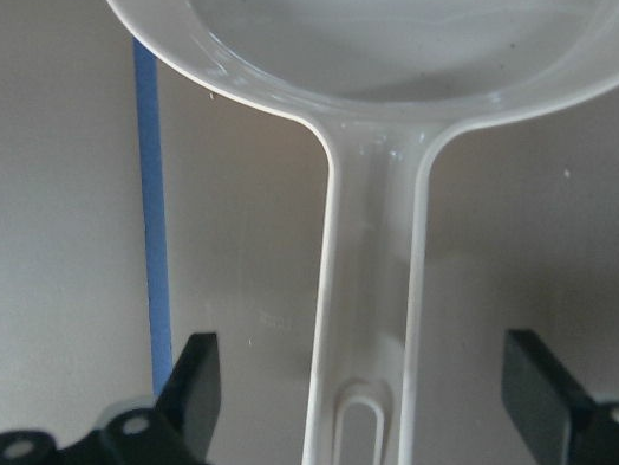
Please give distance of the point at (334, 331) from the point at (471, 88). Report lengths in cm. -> About 12.0 cm.
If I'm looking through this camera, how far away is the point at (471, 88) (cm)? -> About 22.2 cm.
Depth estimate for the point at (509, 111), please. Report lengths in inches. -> About 7.4 in.
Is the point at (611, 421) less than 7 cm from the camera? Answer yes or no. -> No.
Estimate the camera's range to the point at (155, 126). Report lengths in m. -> About 0.242 m.
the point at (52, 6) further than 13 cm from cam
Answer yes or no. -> Yes.
